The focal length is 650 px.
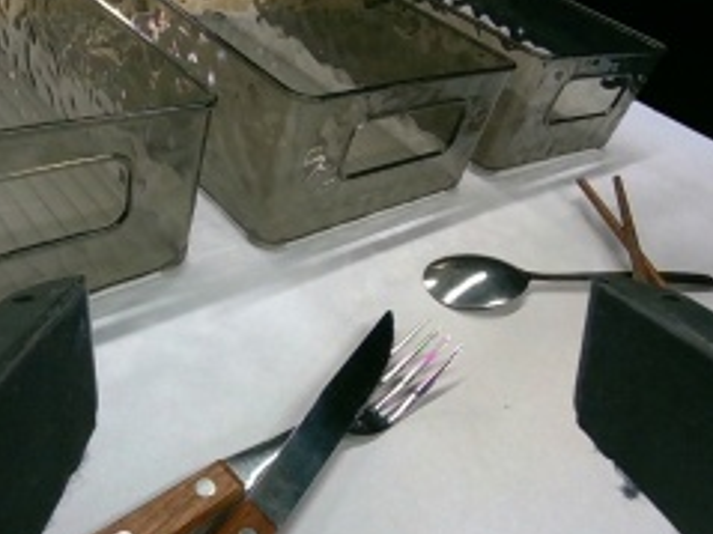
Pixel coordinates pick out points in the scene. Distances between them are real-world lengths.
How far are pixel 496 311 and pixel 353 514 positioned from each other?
0.135m

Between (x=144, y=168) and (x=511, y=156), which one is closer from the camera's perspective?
(x=144, y=168)

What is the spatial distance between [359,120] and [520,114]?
147 mm

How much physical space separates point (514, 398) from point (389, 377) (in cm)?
5.2

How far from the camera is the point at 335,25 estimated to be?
43.3cm

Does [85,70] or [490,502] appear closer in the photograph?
[490,502]

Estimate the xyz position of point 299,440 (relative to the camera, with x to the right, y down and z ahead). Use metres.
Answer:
(-0.018, 0.055, 0.204)

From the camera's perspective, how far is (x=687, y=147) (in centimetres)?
54.3

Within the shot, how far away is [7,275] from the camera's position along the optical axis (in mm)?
202

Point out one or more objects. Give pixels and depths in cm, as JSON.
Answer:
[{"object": "wooden-handled knife", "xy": [311, 431], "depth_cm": 20.8}]

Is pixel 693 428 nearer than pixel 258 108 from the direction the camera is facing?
Yes

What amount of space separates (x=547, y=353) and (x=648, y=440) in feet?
0.692

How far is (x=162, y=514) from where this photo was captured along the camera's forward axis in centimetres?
17.0

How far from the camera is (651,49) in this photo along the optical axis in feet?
1.492

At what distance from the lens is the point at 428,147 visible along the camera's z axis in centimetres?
38.1

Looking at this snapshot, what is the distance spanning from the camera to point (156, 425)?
204 millimetres

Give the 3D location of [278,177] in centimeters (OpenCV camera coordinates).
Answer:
(-3.3, -3.7, 26.8)

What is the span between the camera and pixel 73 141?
7.42 inches
